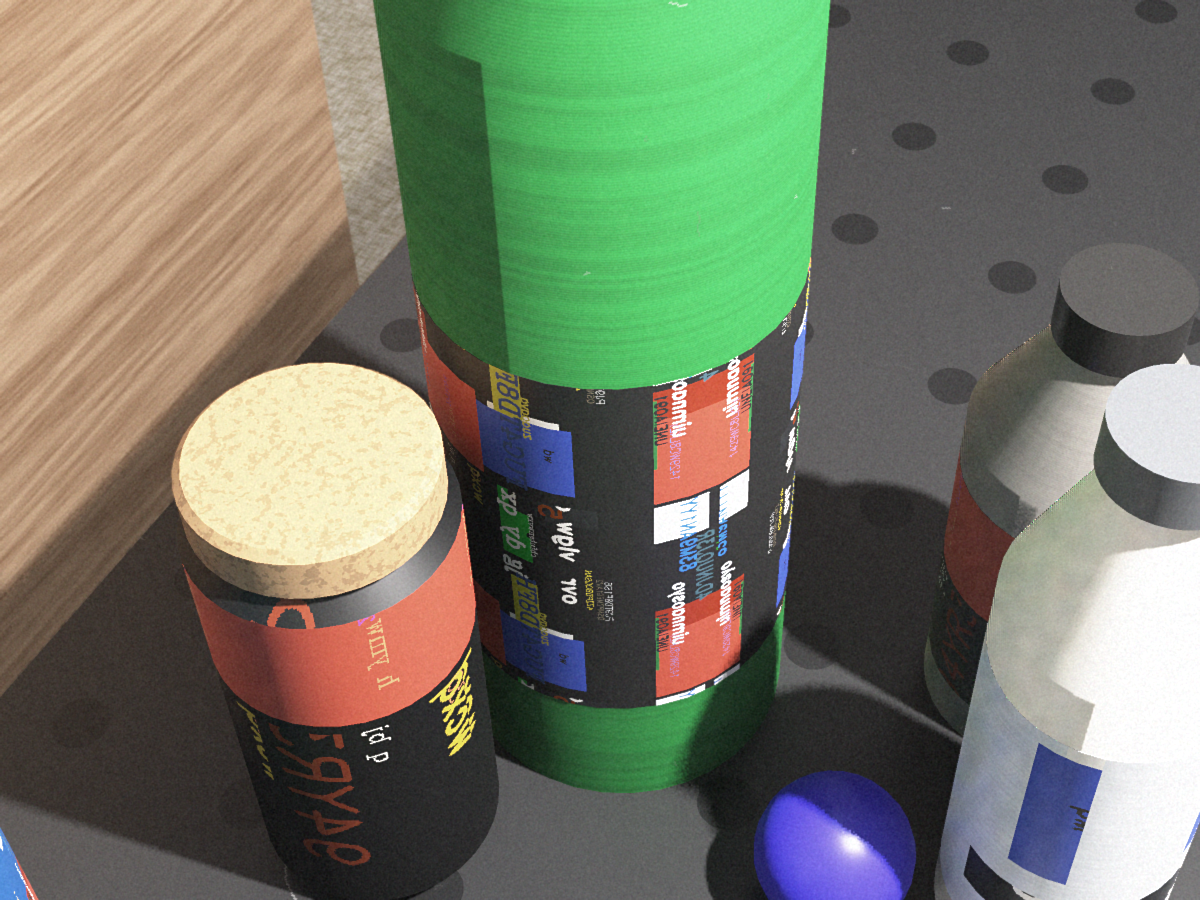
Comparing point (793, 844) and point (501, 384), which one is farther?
point (793, 844)

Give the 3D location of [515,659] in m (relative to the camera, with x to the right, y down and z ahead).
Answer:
(-0.021, 0.052, 0.457)

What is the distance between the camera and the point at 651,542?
16.15 inches

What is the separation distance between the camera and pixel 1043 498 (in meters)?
0.417

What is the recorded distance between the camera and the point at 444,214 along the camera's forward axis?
1.166ft

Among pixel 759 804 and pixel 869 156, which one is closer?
pixel 759 804

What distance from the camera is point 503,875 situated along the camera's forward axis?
18.58 inches

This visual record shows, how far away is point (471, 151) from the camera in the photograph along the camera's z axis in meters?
0.337

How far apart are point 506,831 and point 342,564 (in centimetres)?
14.0

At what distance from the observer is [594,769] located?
48.0 cm

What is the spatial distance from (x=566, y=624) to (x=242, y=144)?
80.5 centimetres

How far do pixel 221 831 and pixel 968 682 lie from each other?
0.201 meters

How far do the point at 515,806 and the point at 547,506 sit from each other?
11.7 centimetres

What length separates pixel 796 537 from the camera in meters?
0.545

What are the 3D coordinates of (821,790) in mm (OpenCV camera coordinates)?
(54, 82, 442)

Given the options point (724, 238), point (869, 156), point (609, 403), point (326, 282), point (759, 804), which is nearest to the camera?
point (724, 238)

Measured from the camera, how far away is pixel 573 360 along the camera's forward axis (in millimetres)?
367
